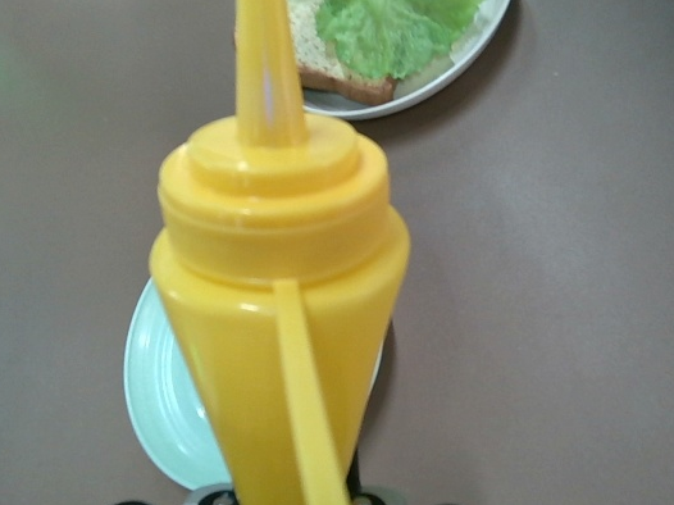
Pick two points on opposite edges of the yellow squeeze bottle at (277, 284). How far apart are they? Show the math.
Actual size ≈ 5.0 cm
Opposite edges: (151, 271), (394, 297)
Apparent size = √((394 - 151)² + (297 - 271)²) = 244 px
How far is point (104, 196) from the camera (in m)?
0.469
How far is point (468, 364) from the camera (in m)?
0.284
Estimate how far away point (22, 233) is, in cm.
50.3
